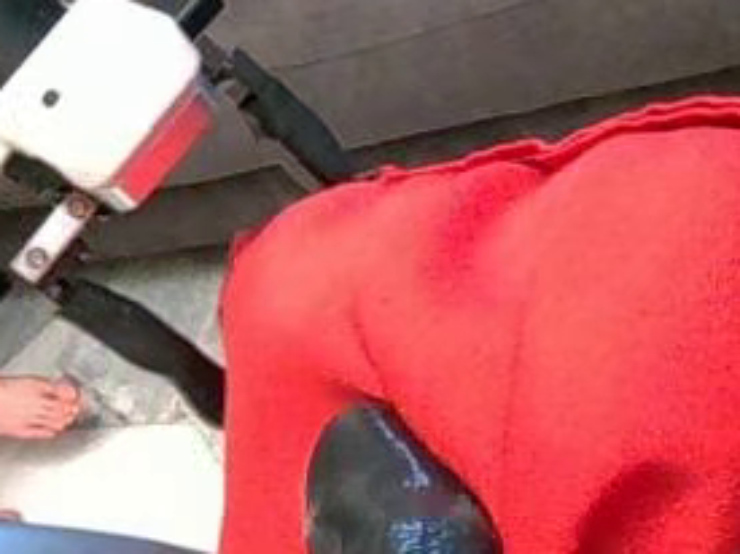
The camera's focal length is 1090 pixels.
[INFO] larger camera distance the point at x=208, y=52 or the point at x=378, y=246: point at x=208, y=52
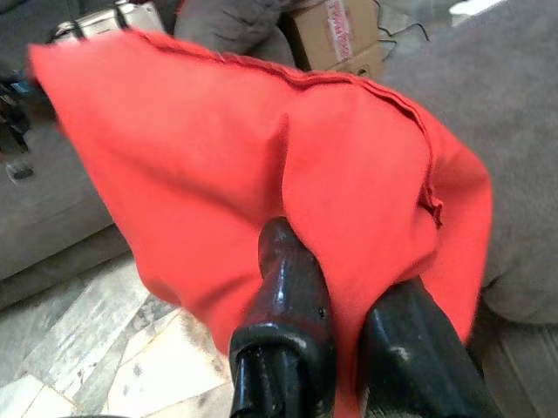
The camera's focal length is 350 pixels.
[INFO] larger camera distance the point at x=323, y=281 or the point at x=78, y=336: point at x=78, y=336
